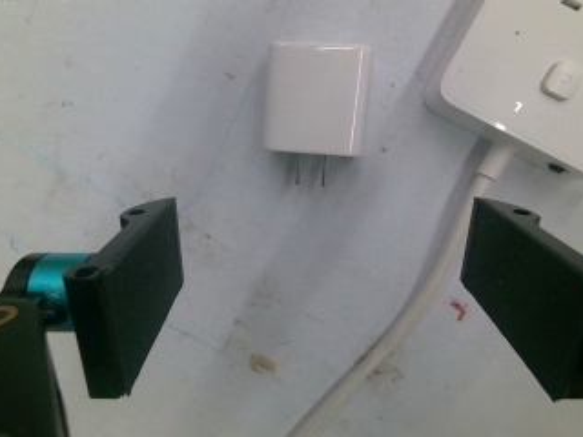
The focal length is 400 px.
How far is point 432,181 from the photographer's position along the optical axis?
0.196 metres

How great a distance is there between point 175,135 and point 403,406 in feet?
0.629

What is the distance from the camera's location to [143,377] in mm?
234

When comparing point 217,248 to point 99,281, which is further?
point 217,248

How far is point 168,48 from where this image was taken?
0.204 meters

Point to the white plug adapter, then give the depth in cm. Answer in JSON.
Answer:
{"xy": [317, 99], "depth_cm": 17.2}

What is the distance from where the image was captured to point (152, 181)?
0.215 meters

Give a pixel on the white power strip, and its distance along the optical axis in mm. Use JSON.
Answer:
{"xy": [580, 86], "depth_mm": 156}

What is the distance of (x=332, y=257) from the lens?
208mm

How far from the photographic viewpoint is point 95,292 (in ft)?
0.228

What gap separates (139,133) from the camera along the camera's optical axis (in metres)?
0.213

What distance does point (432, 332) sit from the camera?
0.207 m

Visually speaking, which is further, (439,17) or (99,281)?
(439,17)

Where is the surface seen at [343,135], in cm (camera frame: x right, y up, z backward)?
(2.3, 3.6, -17.2)

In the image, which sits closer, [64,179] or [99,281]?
[99,281]

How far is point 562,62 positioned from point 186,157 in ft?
0.569

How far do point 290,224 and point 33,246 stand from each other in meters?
0.154

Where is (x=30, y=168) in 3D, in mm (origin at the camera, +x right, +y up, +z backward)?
(-150, 29, -224)

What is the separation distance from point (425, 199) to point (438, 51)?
0.070 metres
